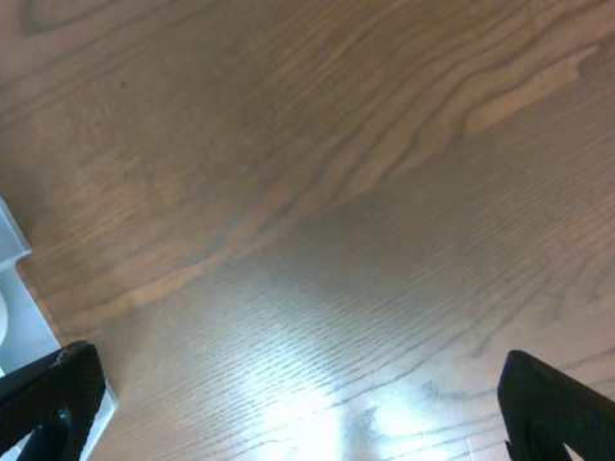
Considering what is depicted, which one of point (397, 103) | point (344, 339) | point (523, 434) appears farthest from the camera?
point (344, 339)

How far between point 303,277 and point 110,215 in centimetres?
17.8

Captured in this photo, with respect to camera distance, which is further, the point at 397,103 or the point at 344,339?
the point at 344,339

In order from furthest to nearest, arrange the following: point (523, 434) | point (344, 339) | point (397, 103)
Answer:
point (344, 339), point (397, 103), point (523, 434)

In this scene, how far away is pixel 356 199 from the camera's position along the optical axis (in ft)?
1.17

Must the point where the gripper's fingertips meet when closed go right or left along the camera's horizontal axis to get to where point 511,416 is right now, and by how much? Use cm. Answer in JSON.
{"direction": "right", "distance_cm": 4.7}

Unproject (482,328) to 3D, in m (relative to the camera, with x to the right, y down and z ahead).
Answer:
(0.154, 0.086, 0.371)

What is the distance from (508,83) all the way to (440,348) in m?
0.23

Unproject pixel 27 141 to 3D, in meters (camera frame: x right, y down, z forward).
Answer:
(-0.244, -0.078, 0.351)

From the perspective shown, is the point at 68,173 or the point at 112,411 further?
the point at 112,411

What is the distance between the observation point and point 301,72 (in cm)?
34.0

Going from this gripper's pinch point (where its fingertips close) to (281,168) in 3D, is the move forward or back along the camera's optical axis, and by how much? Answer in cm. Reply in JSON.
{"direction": "forward", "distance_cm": 25.7}

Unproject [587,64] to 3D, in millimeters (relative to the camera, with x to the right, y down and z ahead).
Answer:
(224, -133, 337)

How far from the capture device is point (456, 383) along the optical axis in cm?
37.9

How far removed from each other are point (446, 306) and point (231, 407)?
0.22m

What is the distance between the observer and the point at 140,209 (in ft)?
1.18

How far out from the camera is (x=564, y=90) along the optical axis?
0.34 metres

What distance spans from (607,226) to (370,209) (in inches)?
7.89

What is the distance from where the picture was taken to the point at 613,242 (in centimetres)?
35.8

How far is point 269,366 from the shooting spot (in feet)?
1.24

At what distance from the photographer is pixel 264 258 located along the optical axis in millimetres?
364

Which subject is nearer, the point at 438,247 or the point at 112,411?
the point at 438,247

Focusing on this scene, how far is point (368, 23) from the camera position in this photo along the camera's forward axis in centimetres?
33.4

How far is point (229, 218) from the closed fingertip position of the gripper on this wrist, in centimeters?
27.5

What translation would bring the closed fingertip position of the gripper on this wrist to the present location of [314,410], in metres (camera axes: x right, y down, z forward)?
(0.009, 0.132, 0.290)

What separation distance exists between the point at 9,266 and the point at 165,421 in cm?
20.2
